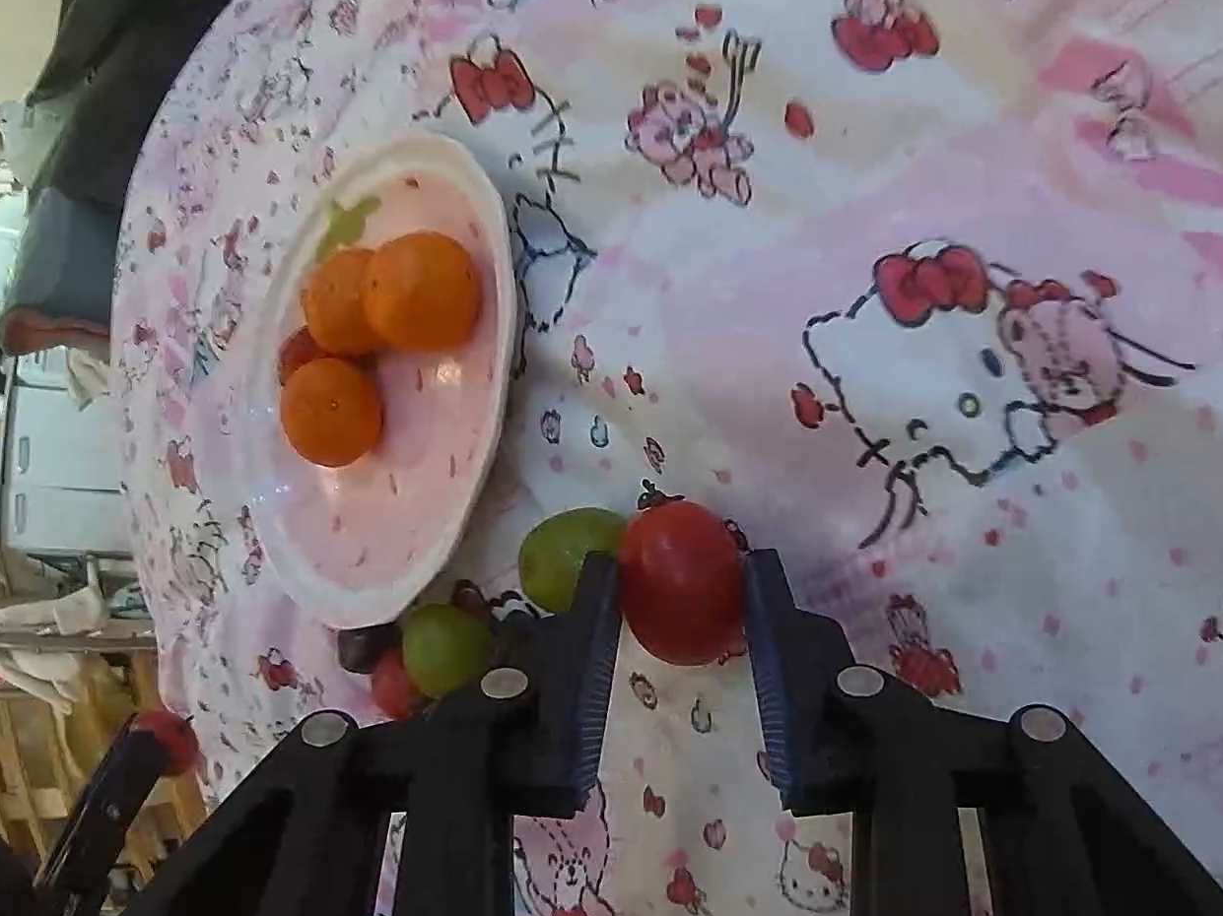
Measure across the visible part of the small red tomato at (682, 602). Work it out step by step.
Actual size ≈ 3.7 cm
Opposite edges: (676, 499), (686, 666)
Size in the image = √((686 − 676)² + (666 − 499)²) = 167 px
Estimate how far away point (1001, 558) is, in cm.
9.9
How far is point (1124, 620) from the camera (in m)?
0.087
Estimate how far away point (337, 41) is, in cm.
30.3
